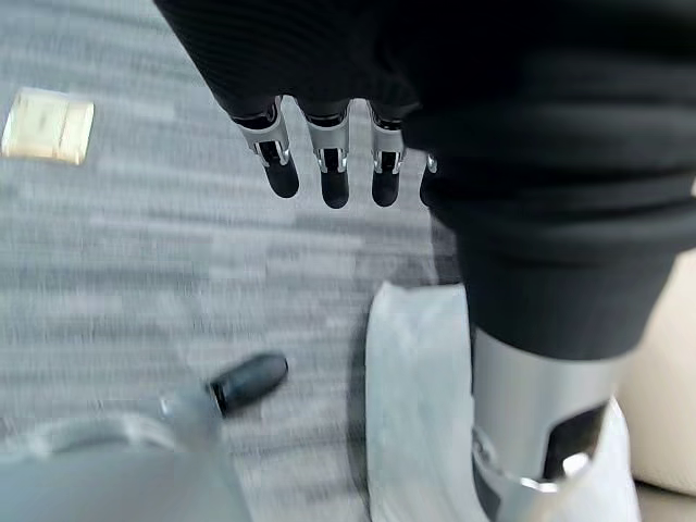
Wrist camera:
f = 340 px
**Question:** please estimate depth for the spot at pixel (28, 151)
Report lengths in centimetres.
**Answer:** 55.4 cm or so.

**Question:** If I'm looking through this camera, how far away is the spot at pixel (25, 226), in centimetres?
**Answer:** About 53.0 cm.

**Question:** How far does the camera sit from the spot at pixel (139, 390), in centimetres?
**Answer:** Looks like 52.2 cm.

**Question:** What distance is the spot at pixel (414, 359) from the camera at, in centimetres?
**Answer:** Somewhere near 54.4 cm.

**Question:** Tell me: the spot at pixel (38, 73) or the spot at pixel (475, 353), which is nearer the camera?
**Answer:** That's the spot at pixel (475, 353).

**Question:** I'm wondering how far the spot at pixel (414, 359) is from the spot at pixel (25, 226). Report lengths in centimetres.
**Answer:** ~64.5 cm

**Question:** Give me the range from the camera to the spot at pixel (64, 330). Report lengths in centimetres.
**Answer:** Somewhere near 51.5 cm.

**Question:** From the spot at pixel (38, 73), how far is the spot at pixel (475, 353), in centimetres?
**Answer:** Straight line: 86.0 cm.

